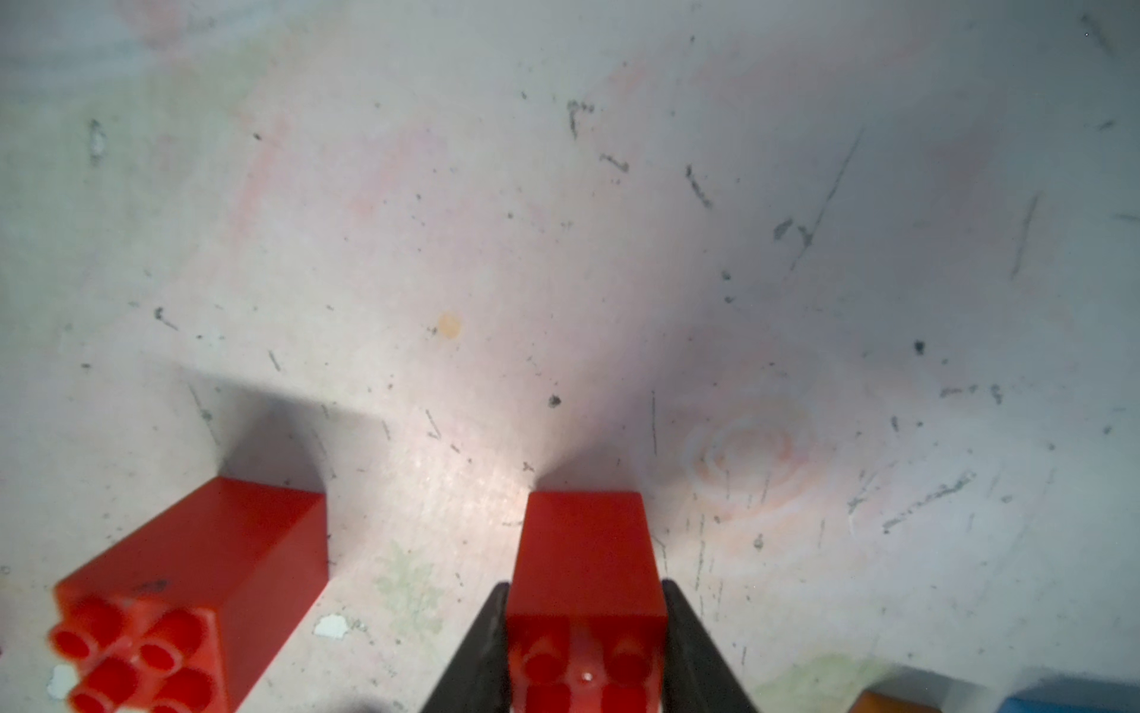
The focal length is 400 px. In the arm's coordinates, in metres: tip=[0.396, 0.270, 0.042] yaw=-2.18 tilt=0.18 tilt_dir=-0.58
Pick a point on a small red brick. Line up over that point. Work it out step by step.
Small red brick: pixel (586, 557)
Where the gripper would land: (578, 597)
Offset right in the picture: about 0.002 m
Offset up in the picture: about 0.011 m
Picture right, in the arm's axes = (cos(yaw), sin(yaw)) = (cos(-2.18), sin(-2.18)) = (-0.572, -0.820)
Picture up, in the arm's axes = (-sin(yaw), cos(yaw)) = (0.820, -0.572)
Move = offset right * picture right + offset up * picture up = 0.002 * (-0.572, -0.820) + 0.011 * (0.820, -0.572) = (0.008, -0.008) m
New position = tip + move = (0.396, 0.270) + (0.008, -0.008) = (0.404, 0.262) m
Distance to move = sqrt(0.008^2 + (-0.008)^2) = 0.011 m
Lined up before moving (within 0.02 m)? 0.011 < 0.02, so yes
